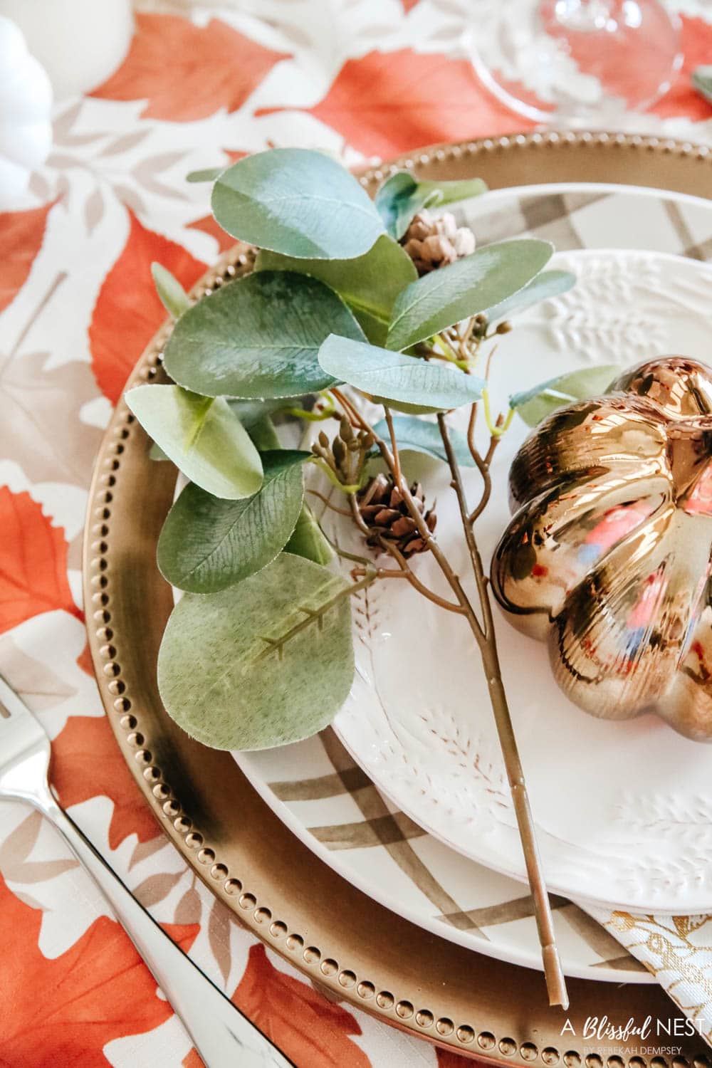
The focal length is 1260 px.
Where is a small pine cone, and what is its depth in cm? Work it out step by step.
Pixel: (393, 515)
Endpoints: (366, 484), (425, 549)
Size in the image = √((425 − 366)² + (549 − 484)²) = 88 px
Actual size ≈ 3.0 cm
Distance = focal length × actual size / size in the image = 1260 × 3.0 / 88 = 43.0 cm
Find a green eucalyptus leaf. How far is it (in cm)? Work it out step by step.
Pixel: (258, 337)
Endpoints: (166, 362), (350, 313)
Size in the image = √((350 − 166)² + (362 − 313)²) = 190 px
Actual size ≈ 6.0 cm
Distance = focal length × actual size / size in the image = 1260 × 6.0 / 190 = 39.8 cm
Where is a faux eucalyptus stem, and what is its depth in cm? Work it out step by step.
Pixel: (485, 655)
Endpoints: (387, 407), (567, 1005)
Size in the image = √((567 − 387)² + (1005 − 407)²) = 625 px
Actual size ≈ 19.4 cm
Distance = focal length × actual size / size in the image = 1260 × 19.4 / 625 = 39.1 cm
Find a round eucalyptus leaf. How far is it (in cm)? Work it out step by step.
Pixel: (250, 661)
Endpoints: (173, 717), (348, 597)
Size in the image = √((348 − 173)² + (717 − 597)²) = 212 px
Actual size ≈ 6.6 cm
Distance = focal length × actual size / size in the image = 1260 × 6.6 / 212 = 39.2 cm
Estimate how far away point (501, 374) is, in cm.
48.8
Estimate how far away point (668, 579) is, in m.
0.388
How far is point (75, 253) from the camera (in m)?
0.553
